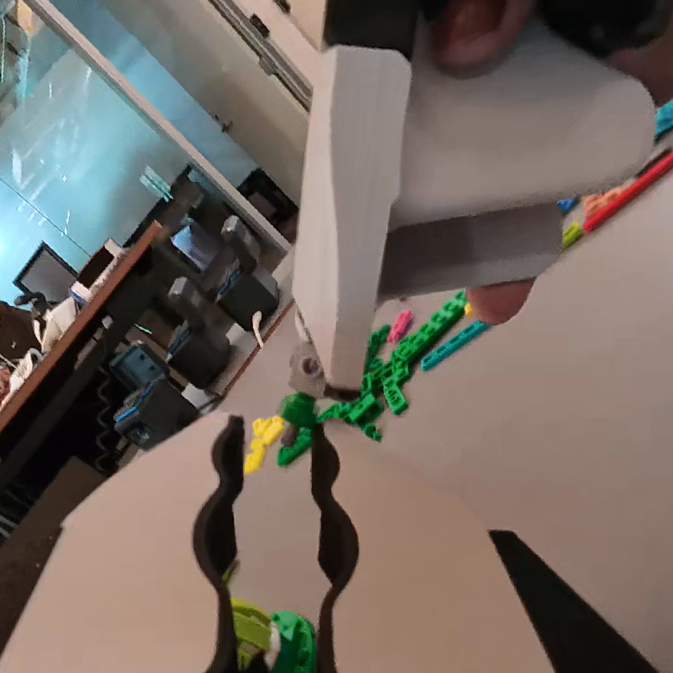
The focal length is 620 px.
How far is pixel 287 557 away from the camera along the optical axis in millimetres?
279

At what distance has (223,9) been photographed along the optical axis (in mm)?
4610

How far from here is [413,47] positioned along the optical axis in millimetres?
114

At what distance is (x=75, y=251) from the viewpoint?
3898mm

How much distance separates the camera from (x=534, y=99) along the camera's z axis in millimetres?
123

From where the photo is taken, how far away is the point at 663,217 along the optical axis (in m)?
0.268

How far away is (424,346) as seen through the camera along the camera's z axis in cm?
32.9
